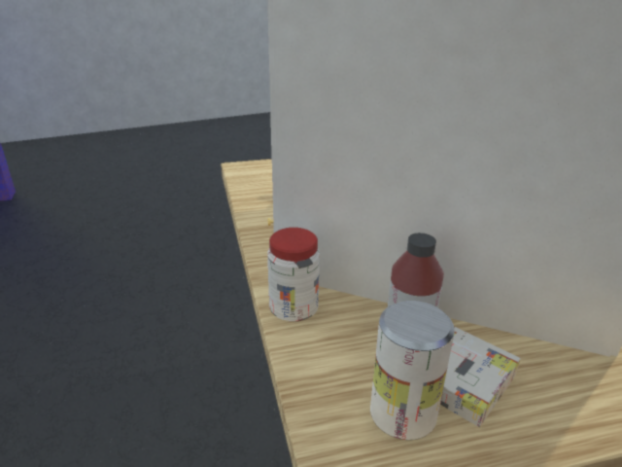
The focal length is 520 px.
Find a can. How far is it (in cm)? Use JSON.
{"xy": [410, 369], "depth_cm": 44.8}
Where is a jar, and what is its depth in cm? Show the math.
Pixel: (293, 273)
Edge pixels: (293, 228), (293, 321)
Size in pixels = 321 − 228 = 93 px
Actual size ≈ 11.4 cm
Distance = focal length × actual size ÷ size in pixels = 520 × 11.4 ÷ 93 = 63.7 cm
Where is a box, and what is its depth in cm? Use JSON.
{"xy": [476, 377], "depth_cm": 53.4}
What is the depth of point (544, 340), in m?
0.620
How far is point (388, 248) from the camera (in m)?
0.640
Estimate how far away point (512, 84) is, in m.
0.501
